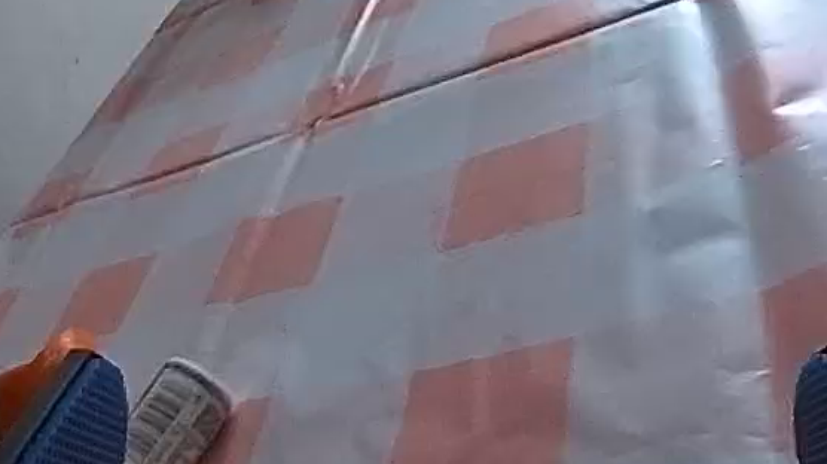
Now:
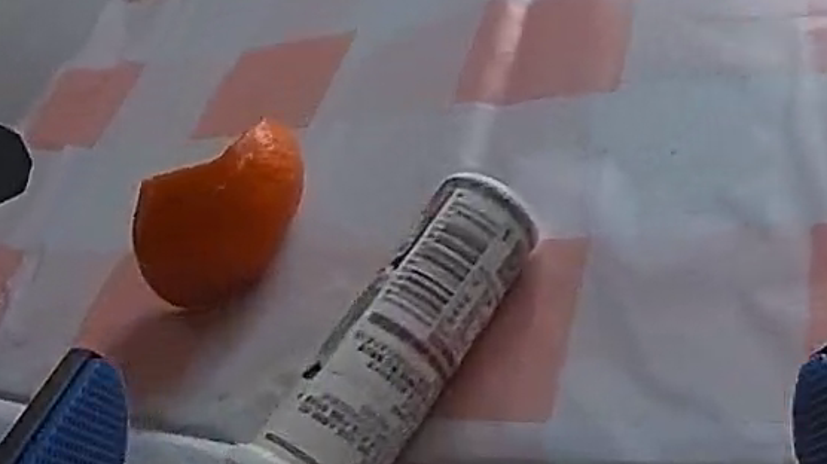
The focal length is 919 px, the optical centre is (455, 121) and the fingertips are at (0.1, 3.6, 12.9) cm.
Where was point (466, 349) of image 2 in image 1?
out of view
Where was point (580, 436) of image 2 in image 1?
out of view
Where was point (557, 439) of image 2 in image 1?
out of view
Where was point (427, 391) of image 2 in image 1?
out of view
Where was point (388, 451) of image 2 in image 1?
out of view
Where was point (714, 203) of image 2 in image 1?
[355, 361]
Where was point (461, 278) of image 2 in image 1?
[163, 431]
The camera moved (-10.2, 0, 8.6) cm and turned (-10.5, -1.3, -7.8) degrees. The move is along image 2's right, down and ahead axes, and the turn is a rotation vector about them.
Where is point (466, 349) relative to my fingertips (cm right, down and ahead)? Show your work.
Same point in image 1: out of view, so can't triangulate
Estimated depth: about 21.4 cm
Right of the camera = (x - centre x) * depth / focal length = (466 - 455) * 21.4 / 919 = 0.3 cm
Down from the camera = (y - centre y) * depth / focal length = (349 - 121) * 21.4 / 919 = 5.3 cm
From the fingertips = (right, down, depth) - fingertips = (0.3, 5.3, 21.4) - (0.1, 3.6, 12.9) = (0.2, 1.7, 8.5) cm
Between the fingers? no
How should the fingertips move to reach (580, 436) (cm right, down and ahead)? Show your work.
Same point in image 1: out of view, so can't triangulate
Estimated depth: about 19.5 cm
Right of the camera: about 2.8 cm
Down from the camera: about 7.0 cm
From the fingertips = (right, down, depth) - fingertips = (2.8, 7.0, 19.5) - (0.1, 3.6, 12.9) = (2.7, 3.4, 6.6) cm
Between the fingers? no
